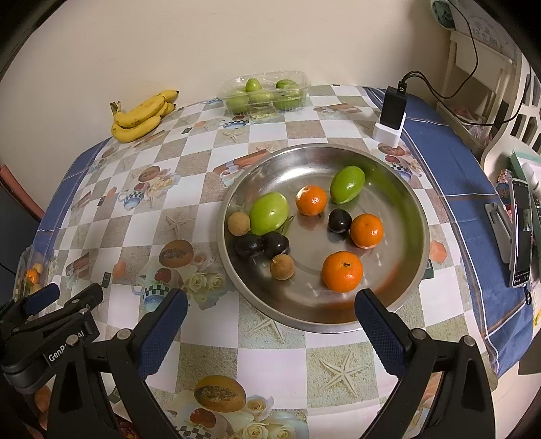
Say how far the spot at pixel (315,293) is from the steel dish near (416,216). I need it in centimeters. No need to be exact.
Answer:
approx 15 centimeters
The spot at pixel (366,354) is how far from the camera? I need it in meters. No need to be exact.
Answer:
Looks like 0.16 meters.
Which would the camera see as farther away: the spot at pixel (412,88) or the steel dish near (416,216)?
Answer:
That's the spot at pixel (412,88).
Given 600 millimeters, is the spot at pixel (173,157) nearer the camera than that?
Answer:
Yes
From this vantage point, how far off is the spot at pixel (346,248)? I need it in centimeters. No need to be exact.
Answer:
That's 22 centimeters.
